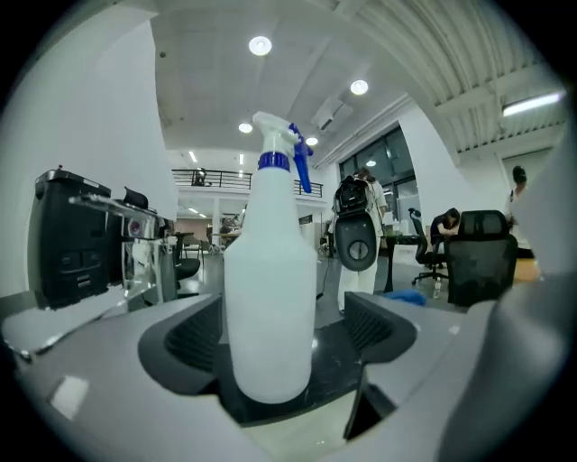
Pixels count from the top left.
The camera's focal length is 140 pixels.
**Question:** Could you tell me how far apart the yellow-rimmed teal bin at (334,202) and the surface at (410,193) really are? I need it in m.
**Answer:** I can't see the yellow-rimmed teal bin here.

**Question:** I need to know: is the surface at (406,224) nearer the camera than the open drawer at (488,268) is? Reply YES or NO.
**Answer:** I don't see the open drawer anywhere in the frame.

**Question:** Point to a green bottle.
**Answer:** I can't answer that: there isn't a green bottle in the photo.

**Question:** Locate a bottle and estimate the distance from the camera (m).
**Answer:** (270,297), 0.09 m

